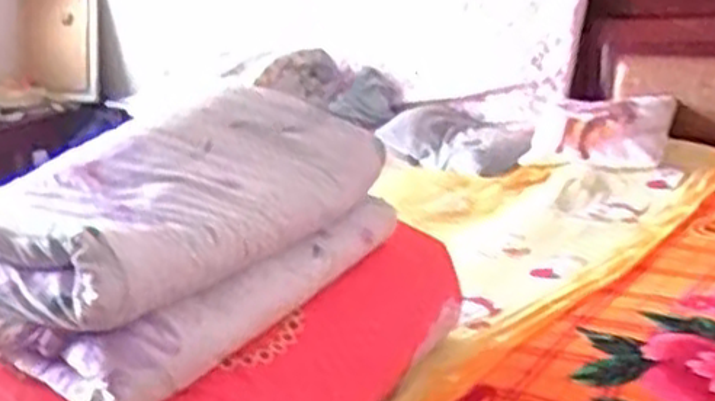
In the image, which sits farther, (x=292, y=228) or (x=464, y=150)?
(x=464, y=150)

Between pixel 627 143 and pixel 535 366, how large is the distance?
1.18 meters

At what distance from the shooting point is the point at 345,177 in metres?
1.30

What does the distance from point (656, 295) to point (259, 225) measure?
0.89 meters

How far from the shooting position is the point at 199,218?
107.4 cm

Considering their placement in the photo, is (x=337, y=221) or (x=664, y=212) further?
(x=664, y=212)

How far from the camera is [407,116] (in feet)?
9.08

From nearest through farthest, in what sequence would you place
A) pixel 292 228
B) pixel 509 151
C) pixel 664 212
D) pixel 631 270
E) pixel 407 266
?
pixel 292 228 < pixel 407 266 < pixel 631 270 < pixel 664 212 < pixel 509 151

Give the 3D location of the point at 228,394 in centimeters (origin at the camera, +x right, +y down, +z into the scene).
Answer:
(-14.9, 22.5, 107.5)

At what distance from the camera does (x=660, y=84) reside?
279.0cm

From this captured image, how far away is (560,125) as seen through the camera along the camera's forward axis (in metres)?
2.60

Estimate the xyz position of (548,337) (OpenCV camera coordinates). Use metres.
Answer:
(0.312, 0.225, 1.545)

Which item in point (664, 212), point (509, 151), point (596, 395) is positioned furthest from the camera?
point (509, 151)

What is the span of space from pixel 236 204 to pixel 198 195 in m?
0.05

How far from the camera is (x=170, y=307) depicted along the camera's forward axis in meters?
1.03

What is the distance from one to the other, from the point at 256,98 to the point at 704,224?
1.15 m

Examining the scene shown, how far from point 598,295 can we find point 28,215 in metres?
1.06

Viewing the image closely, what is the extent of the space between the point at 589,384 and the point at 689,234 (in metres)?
0.77

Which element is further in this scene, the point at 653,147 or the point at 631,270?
the point at 653,147

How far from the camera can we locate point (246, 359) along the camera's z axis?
1.15 meters

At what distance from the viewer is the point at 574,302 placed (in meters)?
1.68

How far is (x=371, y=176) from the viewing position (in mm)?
1362

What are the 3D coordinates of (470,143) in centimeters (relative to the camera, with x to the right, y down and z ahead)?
(31.2, -15.9, 262.4)
